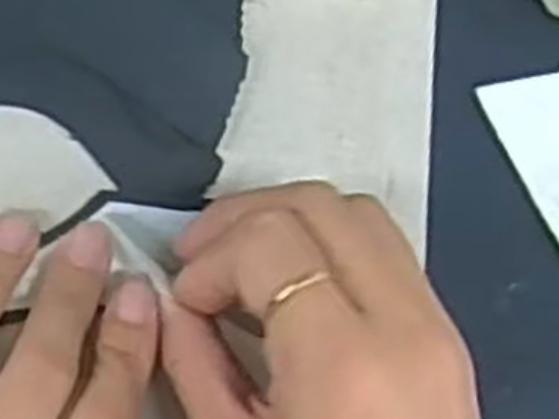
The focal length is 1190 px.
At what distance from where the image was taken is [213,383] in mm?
311

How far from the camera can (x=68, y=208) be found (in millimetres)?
335

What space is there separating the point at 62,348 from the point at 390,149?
0.117 m

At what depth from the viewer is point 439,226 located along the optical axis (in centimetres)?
36.6

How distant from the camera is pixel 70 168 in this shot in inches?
13.09

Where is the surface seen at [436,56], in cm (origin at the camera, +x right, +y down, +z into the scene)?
(4.6, -4.6, 36.0)

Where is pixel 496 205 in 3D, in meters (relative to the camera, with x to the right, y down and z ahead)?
(0.065, -0.002, 0.370)

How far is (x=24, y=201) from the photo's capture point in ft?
1.089

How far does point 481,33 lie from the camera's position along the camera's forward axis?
14.36 inches

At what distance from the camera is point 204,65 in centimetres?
33.0

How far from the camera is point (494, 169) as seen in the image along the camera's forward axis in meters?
0.369

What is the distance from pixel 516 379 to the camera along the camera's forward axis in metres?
0.378

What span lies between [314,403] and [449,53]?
12.8cm

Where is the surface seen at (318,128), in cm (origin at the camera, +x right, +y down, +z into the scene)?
(1.1, -2.4, 35.4)
